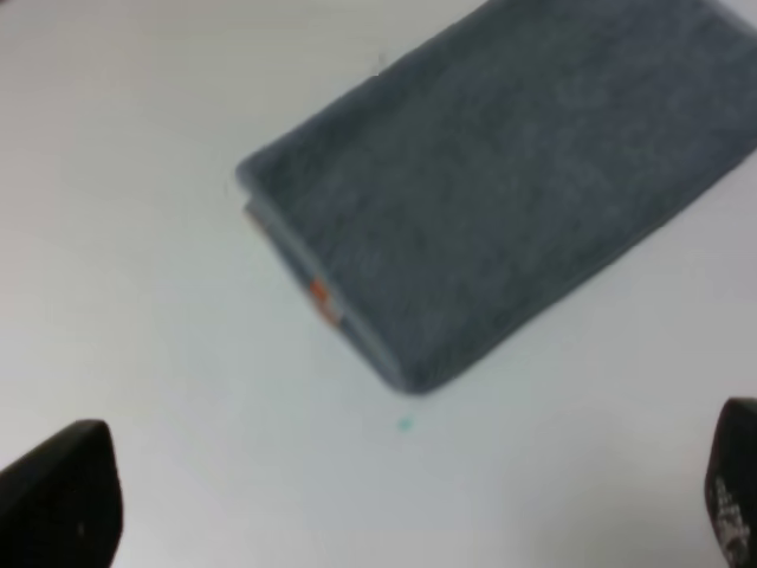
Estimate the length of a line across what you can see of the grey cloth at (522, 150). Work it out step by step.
Real span ≈ 18.4 cm
Edge pixels: (439, 36), (605, 264)
Apparent span = √((605 − 439)² + (264 − 36)²) = 282 px
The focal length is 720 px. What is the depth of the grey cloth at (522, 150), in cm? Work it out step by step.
Depth = focal length × real span / apparent span = 720 × 18.4 / 282 = 47.0 cm
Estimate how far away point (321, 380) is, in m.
0.416
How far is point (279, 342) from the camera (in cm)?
42.5
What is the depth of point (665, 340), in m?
0.417
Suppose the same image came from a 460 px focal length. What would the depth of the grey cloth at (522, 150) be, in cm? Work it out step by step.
Depth = focal length × real span / apparent span = 460 × 18.4 / 282 = 30.0 cm
